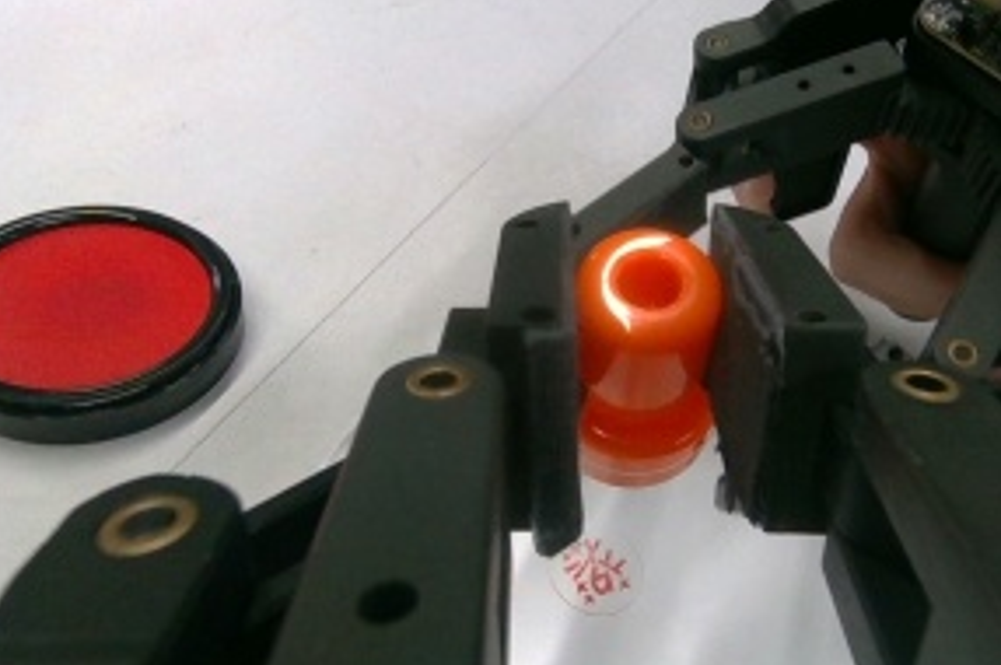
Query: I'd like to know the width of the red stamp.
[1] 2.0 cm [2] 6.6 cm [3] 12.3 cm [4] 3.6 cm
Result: [1]
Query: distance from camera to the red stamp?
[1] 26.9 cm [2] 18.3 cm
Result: [2]
